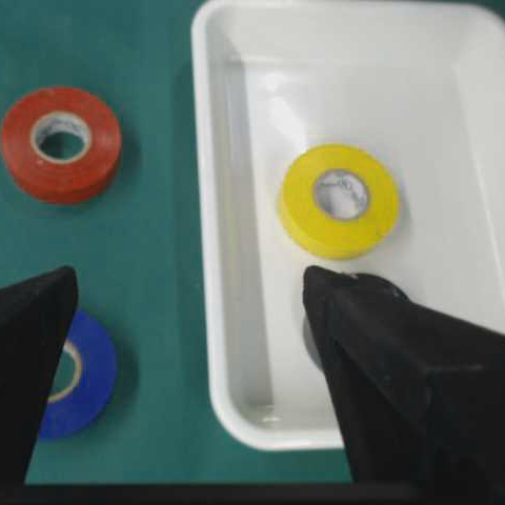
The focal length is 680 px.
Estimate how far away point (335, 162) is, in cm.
43.2
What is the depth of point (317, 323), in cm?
14.5
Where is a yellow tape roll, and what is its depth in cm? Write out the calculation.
Position in the image: (335, 173)
Edge pixels: (295, 160), (377, 242)
Size in the image = sqrt((377 - 295)^2 + (242 - 160)^2) = 116 px
Real size ≈ 7.2 cm
Depth = focal length * real size / size in the image = 680 * 7.2 / 116 = 42.2 cm
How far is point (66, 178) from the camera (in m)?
0.409
